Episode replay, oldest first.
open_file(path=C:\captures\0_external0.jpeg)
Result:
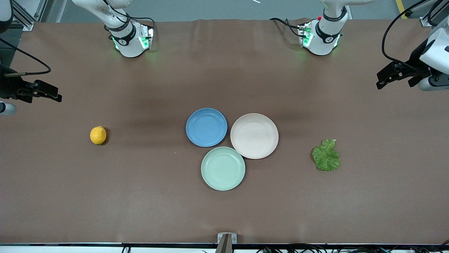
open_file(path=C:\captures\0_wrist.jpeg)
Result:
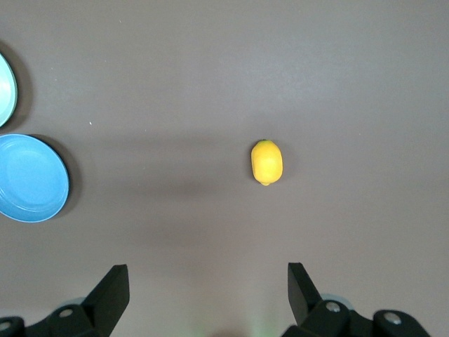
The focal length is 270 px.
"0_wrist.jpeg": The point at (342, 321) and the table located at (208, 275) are 58.9 cm apart.
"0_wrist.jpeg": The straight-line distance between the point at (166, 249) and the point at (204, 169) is 21.5 cm.
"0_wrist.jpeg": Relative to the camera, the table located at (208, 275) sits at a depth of 64.5 cm.
